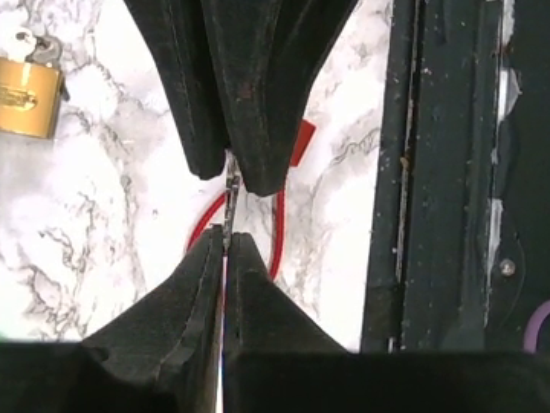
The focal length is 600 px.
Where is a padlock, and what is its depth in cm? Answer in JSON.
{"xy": [9, 95], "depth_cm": 37.0}
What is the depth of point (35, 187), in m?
0.386
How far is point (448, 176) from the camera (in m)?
0.432
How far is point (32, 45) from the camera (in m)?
0.388
